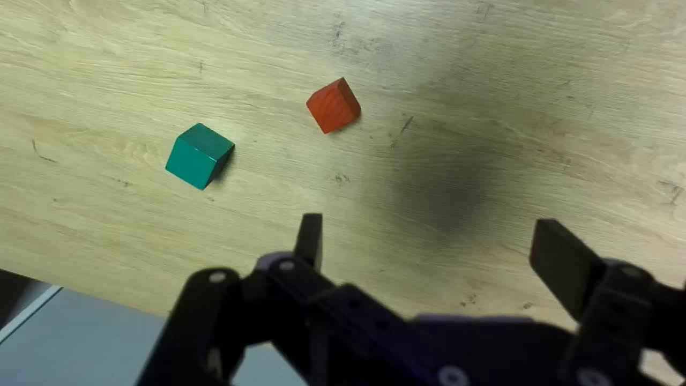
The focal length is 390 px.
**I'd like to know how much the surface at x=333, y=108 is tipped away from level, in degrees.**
around 7°

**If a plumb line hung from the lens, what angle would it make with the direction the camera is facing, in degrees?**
around 31°

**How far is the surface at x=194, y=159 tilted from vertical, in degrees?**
around 88°

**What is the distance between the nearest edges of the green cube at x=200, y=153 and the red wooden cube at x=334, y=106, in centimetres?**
around 12.0cm

